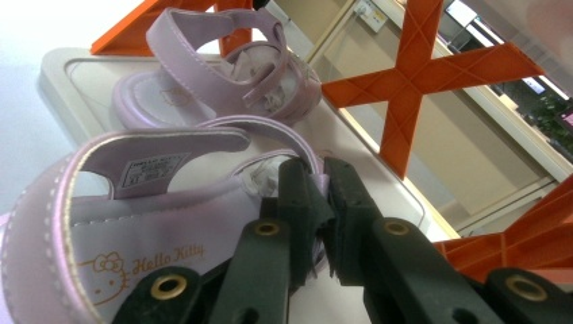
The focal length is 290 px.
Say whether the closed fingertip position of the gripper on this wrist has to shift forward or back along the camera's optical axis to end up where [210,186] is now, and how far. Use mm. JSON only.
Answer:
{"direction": "forward", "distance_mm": 50}

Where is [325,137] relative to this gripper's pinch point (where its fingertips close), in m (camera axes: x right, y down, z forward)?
(0.029, -0.031, 0.177)

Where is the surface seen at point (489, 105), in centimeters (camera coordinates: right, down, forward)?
(87.7, -24.1, 125.5)

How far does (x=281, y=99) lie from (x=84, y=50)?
0.129 m

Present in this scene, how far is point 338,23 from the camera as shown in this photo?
1.777 meters

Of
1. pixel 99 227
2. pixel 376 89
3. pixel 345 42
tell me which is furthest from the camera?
pixel 345 42

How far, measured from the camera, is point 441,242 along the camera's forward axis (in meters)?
0.215

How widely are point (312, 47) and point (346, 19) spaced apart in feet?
0.917

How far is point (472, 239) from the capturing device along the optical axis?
0.602ft

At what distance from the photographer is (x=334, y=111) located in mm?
338

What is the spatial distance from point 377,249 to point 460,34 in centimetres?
240.3

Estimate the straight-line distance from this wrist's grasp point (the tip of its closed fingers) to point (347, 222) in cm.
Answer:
3.6

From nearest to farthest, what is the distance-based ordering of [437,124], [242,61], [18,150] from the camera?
[18,150] < [242,61] < [437,124]

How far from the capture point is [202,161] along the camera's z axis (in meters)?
0.178

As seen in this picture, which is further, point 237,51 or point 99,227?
point 237,51

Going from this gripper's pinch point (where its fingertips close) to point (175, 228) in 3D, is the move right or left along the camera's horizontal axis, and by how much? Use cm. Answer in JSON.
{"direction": "left", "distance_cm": 5.8}

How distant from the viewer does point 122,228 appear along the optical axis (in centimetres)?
11.3

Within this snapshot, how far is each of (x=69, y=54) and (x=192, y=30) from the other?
7.2cm

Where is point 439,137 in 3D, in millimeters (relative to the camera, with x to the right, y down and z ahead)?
(742, -120, 1411)

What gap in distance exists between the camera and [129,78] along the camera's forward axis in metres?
0.165

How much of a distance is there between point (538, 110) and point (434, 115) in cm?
83.7

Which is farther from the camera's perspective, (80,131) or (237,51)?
(237,51)

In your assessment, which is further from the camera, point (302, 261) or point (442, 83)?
point (442, 83)

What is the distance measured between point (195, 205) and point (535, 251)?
6.51 inches

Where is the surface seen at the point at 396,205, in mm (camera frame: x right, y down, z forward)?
(107, 43, 284)

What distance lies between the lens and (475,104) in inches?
50.94

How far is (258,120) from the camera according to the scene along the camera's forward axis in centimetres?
12.6
